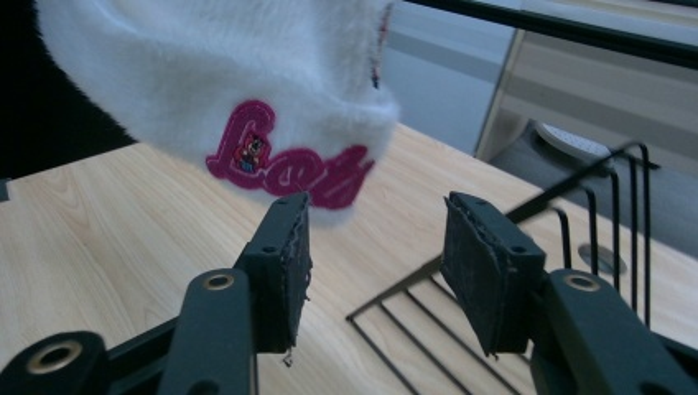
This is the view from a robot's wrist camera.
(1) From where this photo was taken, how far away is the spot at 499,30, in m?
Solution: I'd say 1.295 m.
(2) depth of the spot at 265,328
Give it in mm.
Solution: Roughly 75 mm from the viewpoint.
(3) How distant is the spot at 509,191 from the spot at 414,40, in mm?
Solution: The distance is about 1253 mm.
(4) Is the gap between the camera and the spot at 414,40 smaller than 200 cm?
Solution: yes
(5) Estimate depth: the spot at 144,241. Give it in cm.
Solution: I'd say 36.8 cm.
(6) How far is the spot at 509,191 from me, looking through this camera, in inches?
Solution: It's 19.3 in away.
